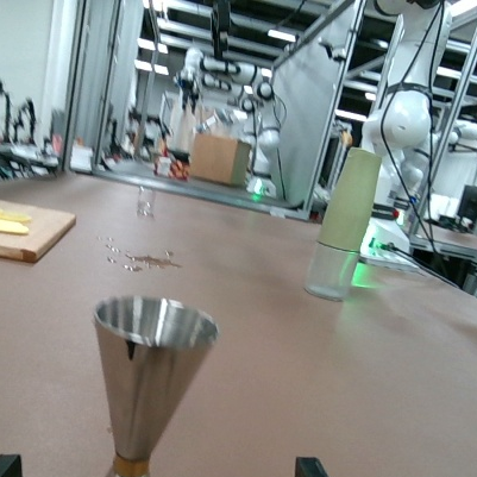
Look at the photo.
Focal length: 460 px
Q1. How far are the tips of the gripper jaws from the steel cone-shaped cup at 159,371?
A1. 34 mm

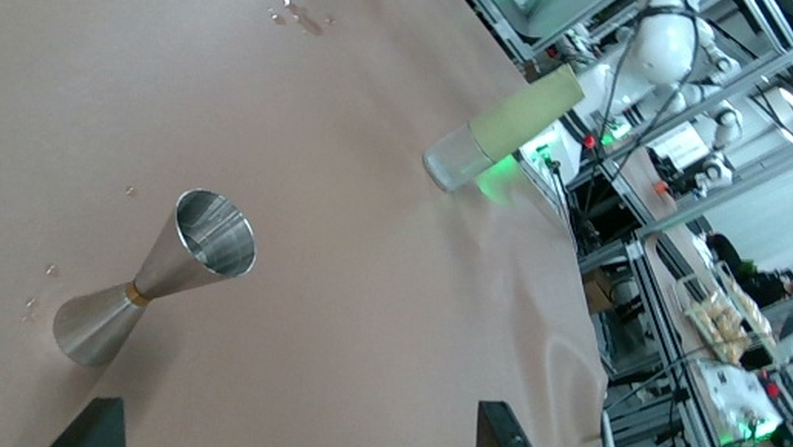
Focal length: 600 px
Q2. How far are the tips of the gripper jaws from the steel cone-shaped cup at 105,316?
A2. 192 mm

